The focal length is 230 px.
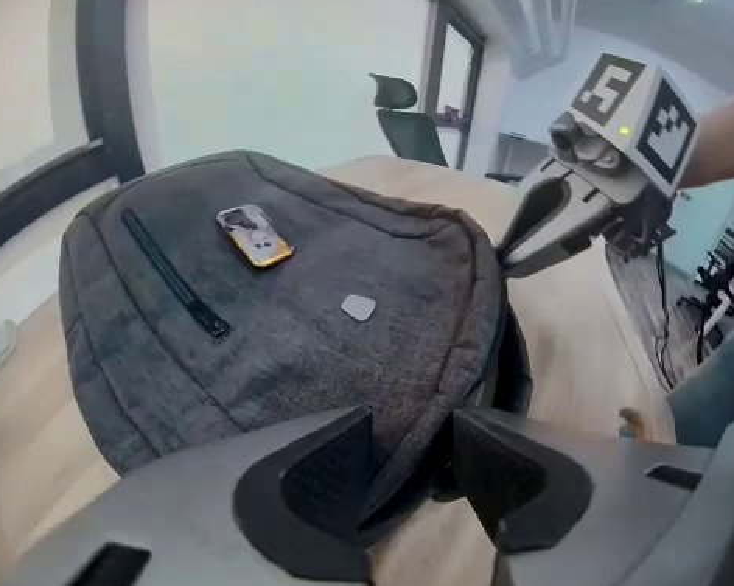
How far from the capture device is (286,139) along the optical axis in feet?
2.610

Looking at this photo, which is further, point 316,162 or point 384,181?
point 316,162

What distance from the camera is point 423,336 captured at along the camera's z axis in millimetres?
141

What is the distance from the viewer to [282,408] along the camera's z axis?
0.114m

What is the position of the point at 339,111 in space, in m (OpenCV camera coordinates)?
(-0.141, -0.783, 0.876)

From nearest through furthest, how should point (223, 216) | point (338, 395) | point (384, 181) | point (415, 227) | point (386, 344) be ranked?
point (338, 395) → point (386, 344) → point (223, 216) → point (415, 227) → point (384, 181)

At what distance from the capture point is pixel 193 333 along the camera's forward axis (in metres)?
0.137

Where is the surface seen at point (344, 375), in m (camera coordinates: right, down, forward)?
(-0.013, 0.046, 0.128)

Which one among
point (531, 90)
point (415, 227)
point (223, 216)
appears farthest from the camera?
point (531, 90)

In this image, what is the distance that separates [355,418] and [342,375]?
0.043 meters

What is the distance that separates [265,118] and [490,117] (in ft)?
6.883

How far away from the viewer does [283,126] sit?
758mm

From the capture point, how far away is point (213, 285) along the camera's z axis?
6.43 inches

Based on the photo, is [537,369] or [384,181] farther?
[384,181]

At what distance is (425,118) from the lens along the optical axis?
1.034m

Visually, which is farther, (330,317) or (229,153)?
(229,153)

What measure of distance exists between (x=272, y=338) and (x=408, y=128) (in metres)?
1.137

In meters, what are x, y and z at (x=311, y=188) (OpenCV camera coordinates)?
(-0.071, -0.130, 0.282)

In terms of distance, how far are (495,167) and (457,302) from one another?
2647mm

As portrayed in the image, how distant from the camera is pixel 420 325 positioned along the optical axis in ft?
0.484

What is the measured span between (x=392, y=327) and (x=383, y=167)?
625 millimetres

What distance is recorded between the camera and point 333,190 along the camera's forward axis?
286mm

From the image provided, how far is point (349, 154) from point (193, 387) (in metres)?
1.175
